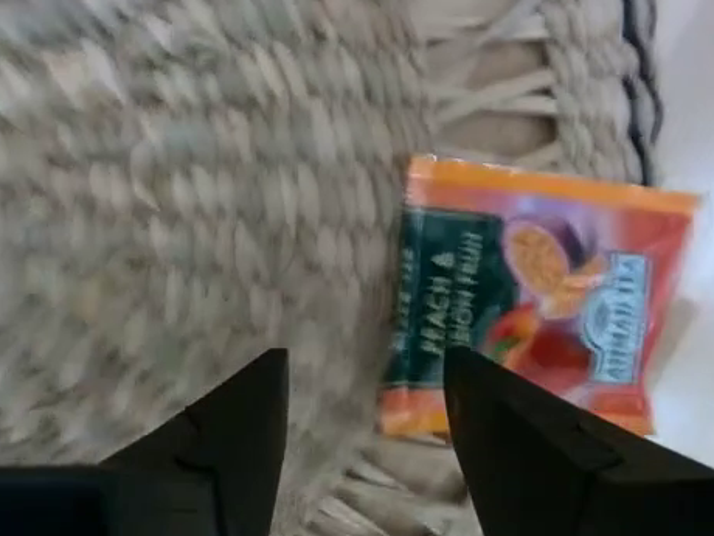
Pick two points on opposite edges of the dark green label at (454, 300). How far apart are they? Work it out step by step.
Real size ≈ 2.6 cm
Opposite edges: (400, 295), (512, 307)
Apparent size = sqrt((512 - 400)^2 + (307 - 295)^2) = 113 px
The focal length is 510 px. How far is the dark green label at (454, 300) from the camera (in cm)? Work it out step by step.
Distance from the camera = focal length * real size / apparent size = 510 * 2.6 / 113 = 11.7 cm
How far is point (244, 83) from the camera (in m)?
0.100
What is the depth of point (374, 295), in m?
0.114
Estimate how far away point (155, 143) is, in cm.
9.8
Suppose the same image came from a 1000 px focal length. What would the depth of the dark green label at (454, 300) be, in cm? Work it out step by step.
Distance from the camera = focal length * real size / apparent size = 1000 * 2.6 / 113 = 23.0 cm
